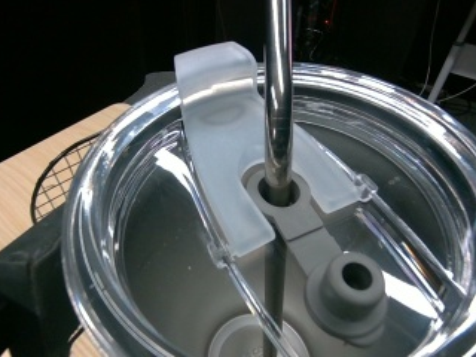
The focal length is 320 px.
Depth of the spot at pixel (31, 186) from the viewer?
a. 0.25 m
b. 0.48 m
b
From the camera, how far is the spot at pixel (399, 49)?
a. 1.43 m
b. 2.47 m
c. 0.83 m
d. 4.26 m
a
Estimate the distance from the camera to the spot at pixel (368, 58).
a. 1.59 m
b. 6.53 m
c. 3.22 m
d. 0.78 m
a
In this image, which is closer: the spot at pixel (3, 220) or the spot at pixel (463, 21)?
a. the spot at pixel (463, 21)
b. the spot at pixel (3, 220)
b
